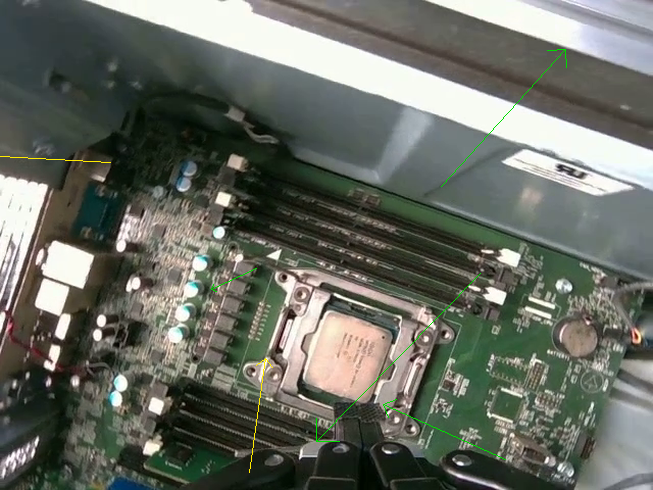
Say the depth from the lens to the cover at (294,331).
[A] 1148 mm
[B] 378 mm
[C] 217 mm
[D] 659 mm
C

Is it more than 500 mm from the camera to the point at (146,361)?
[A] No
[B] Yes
A

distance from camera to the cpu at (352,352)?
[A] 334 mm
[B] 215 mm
B

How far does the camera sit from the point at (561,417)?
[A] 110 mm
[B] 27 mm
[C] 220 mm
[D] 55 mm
C

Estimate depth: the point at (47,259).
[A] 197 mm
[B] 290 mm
A

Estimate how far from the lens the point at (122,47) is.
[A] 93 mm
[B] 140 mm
B

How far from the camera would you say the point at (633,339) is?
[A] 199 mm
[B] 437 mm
A

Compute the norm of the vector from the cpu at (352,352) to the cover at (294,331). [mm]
33 mm

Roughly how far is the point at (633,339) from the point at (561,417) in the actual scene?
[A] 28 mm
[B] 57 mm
B

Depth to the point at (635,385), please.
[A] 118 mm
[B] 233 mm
B

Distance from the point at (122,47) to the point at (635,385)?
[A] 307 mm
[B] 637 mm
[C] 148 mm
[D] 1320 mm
A

